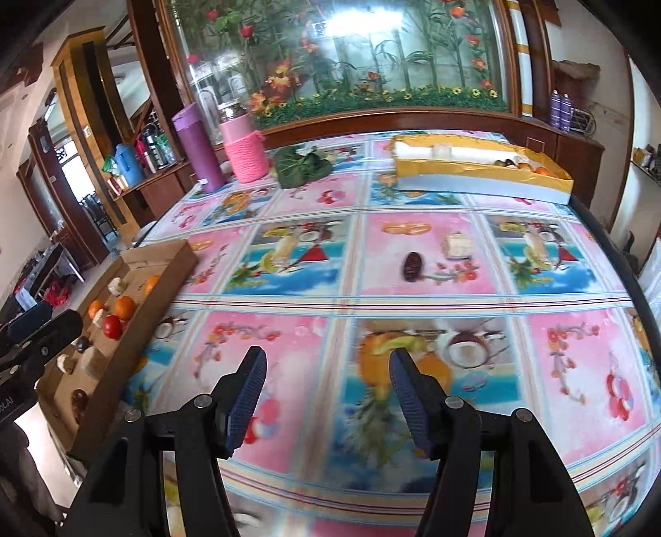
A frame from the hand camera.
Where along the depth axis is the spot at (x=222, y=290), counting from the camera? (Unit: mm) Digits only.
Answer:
257
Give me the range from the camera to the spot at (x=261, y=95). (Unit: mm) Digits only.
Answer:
1049
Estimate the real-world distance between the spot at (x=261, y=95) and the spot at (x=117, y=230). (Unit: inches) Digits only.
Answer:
73.9
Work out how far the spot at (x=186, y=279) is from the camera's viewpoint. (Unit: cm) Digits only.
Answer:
29.0
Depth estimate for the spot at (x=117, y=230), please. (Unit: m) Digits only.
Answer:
1.784
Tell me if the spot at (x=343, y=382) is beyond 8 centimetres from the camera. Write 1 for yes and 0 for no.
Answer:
1
